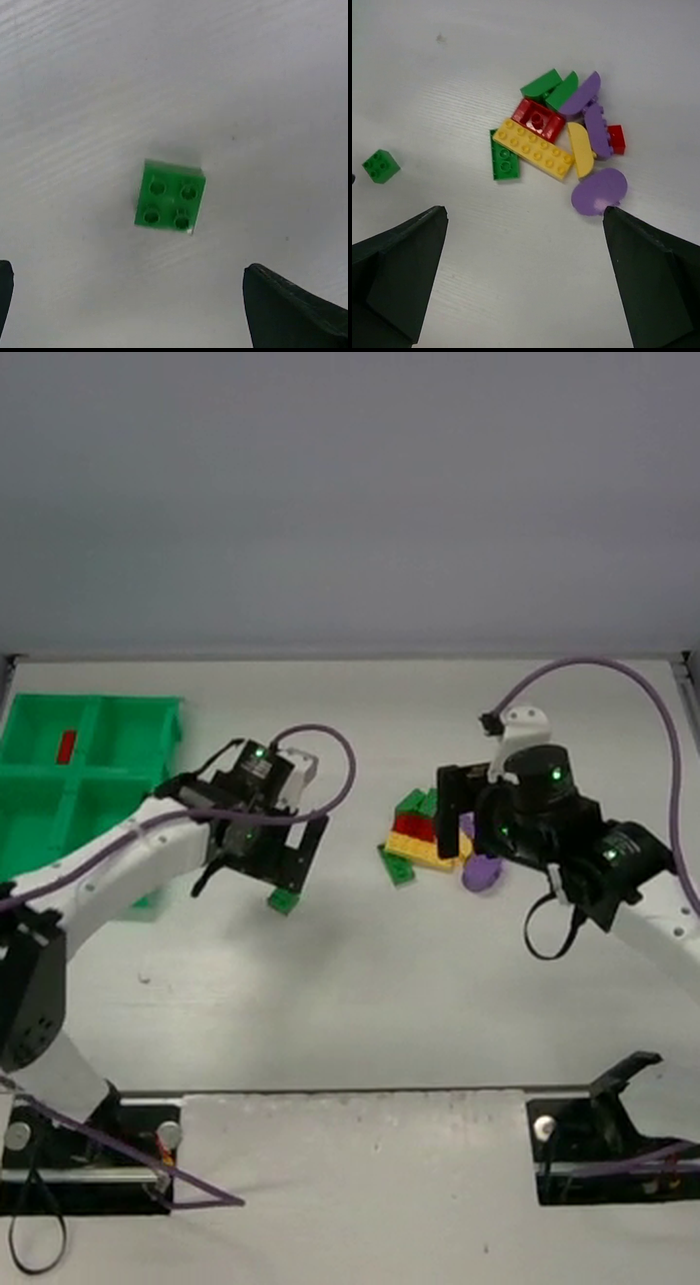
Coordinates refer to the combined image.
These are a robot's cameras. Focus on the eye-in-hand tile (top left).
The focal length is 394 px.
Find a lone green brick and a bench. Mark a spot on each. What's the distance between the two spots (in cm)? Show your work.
Lone green brick: at (169, 197), depth ≈ 19.9 cm
Bench: at (3, 100), depth ≈ 20.2 cm
Offset across the image ≈ 9.9 cm
Depth offset = 20.2 - 19.9 = 0.3 cm
Total distance = sqrt(offset across the image^2 + depth offset^2) = sqrt(9.9^2 + 0.3^2) = 9.9 cm
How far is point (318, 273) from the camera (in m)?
0.24
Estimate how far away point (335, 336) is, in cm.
8.0
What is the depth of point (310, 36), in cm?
18.8
